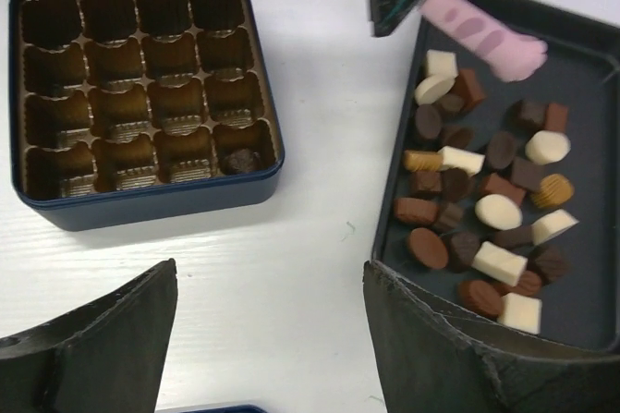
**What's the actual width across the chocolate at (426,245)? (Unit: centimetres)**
Approximately 2.6 cm.

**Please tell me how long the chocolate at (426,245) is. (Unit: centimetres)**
Approximately 3.9 cm.

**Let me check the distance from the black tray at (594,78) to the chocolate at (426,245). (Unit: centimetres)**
Approximately 28.8 cm.

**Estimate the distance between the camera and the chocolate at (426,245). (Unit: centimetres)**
Approximately 31.8 cm.

